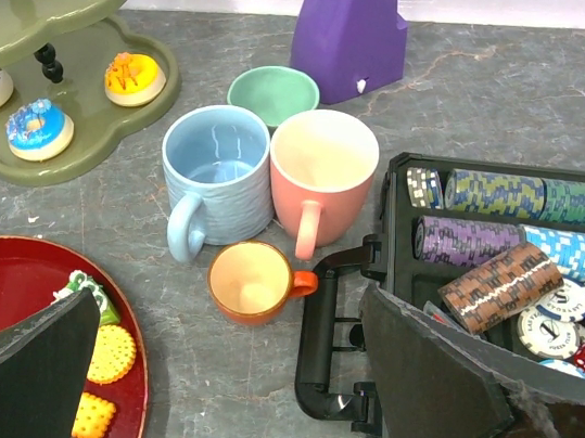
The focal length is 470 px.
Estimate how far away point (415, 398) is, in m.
0.11
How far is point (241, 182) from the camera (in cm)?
37.0
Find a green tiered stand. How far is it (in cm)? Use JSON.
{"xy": [41, 30], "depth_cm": 39.4}
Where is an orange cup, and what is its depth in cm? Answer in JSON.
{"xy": [253, 280], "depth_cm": 37.4}
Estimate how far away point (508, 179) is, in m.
0.37
